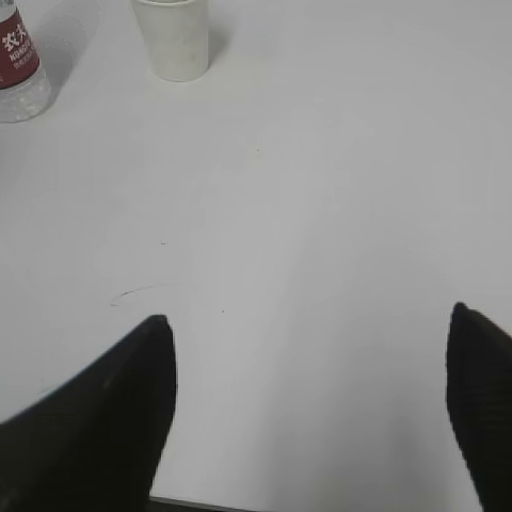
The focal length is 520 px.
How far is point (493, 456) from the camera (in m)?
0.097
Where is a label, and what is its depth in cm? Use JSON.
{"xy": [5, 56], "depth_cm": 40.9}
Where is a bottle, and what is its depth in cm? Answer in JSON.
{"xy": [12, 90], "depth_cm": 43.6}
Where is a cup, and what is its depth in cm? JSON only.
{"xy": [173, 26], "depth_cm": 44.7}
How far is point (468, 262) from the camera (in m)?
0.402
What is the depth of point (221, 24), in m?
0.566
